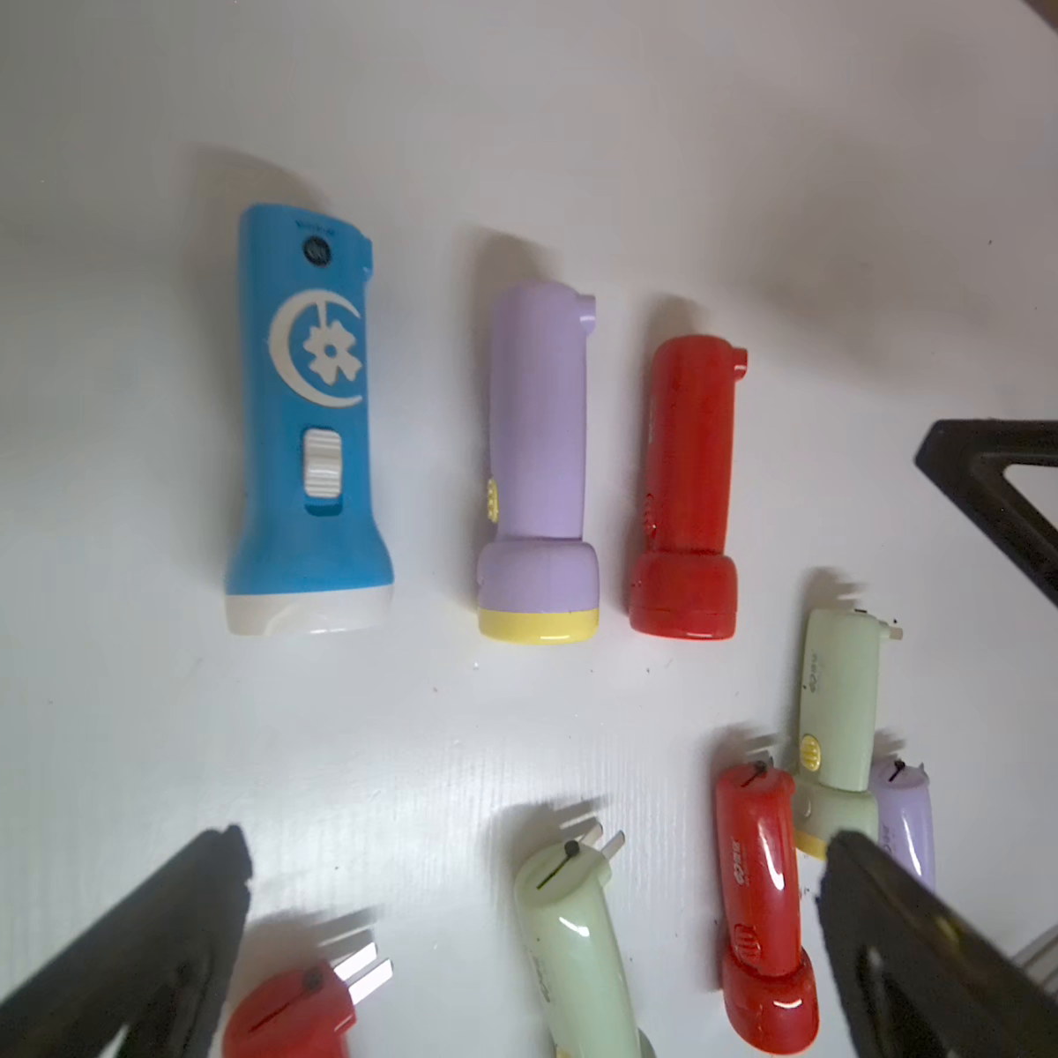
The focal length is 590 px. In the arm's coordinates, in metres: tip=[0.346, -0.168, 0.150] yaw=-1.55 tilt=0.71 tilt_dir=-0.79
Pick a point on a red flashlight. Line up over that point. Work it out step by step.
Red flashlight: pixel (686, 570)
Spot straight below the gripper: (333, 680)
Gap right in the image ≈ 0.133 m
Gap up in the image ≈ 0.033 m
Image right, in the arm's axes = (cos(yaw), sin(yaw)) = (cos(-1.55), sin(-1.55)) = (0.021, -1.000)
Image up, in the arm's axes = (-sin(yaw), cos(yaw)) = (1.000, 0.021)
Move = gap right × image right + gap up × image up = 0.133 × (0.021, -1.000) + 0.033 × (1.000, 0.021) = (0.036, -0.132) m
Target = tip + move = (0.346, -0.168) + (0.036, -0.132) = (0.382, -0.300) m
Length of the move = √(0.036² + (-0.132)²) = 0.137 m
Lined up to begin with (within 0.02 m)? 0.137 ≥ 0.02, so no
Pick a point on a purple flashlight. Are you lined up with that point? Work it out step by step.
Purple flashlight: pixel (539, 570)
Spot straight below the gripper: (333, 680)
Gap right in the image ≈ 0.060 m
Gap up in the image ≈ 0.036 m
Image right, in the arm's axes = (cos(yaw), sin(yaw)) = (cos(-1.55), sin(-1.55)) = (0.021, -1.000)
Image up, in the arm's axes = (-sin(yaw), cos(yaw)) = (1.000, 0.021)
Move = gap right × image right + gap up × image up = 0.060 × (0.021, -1.000) + 0.036 × (1.000, 0.021) = (0.037, -0.059) m
Target = tip + move = (0.346, -0.168) + (0.037, -0.059) = (0.383, -0.227) m
Length of the move = √(0.037² + (-0.059)²) = 0.070 m
Lined up (within 0.02 m)? 0.070 ≥ 0.02, so no
